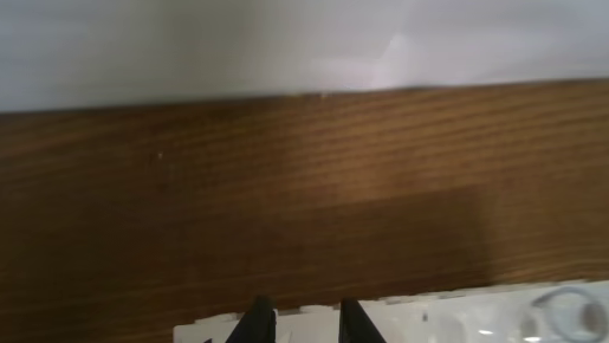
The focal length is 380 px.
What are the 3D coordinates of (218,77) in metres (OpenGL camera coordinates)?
(-0.056, 0.062, -0.253)

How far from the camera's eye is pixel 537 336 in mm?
143

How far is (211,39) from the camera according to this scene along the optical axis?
217 millimetres

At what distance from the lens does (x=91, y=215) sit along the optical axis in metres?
0.234

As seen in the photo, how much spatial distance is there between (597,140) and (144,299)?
0.330 m

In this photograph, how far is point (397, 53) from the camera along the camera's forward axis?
0.818 ft

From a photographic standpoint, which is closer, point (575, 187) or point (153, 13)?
point (153, 13)

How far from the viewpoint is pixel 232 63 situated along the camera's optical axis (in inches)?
9.48

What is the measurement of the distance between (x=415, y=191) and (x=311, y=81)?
0.102 metres

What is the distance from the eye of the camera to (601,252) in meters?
0.252

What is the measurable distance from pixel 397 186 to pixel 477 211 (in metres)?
0.056

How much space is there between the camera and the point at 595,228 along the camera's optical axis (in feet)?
0.844

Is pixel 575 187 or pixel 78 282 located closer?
pixel 78 282

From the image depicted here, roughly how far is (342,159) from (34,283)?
0.654 feet

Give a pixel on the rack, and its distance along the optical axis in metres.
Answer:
[470,331], 0.140 metres

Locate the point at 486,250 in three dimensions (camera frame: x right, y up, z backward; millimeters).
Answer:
(119, -51, -247)

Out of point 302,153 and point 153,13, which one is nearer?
point 153,13

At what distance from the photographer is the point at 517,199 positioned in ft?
0.852
